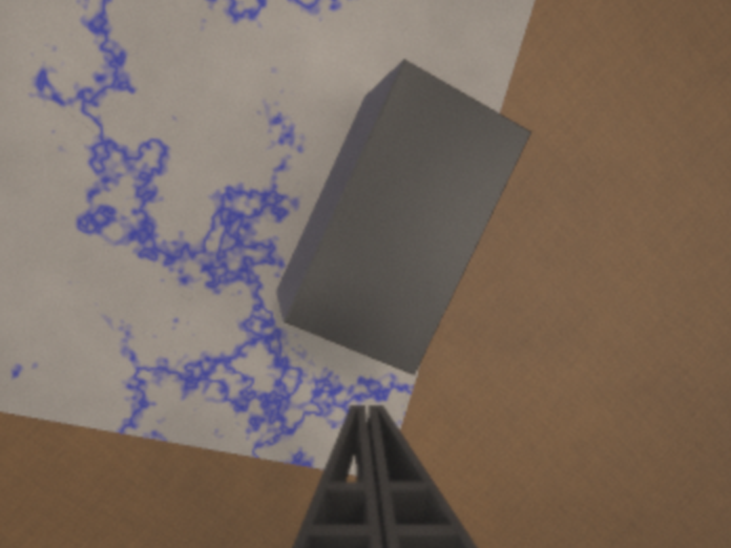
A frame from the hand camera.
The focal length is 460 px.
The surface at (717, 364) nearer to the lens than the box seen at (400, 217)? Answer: no
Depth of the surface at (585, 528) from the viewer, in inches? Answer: around 10.1 in
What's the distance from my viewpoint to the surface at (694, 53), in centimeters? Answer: around 22.7 cm
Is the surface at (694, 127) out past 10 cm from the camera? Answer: yes
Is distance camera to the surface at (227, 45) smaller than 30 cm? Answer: yes
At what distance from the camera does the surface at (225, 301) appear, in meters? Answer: around 0.192 m
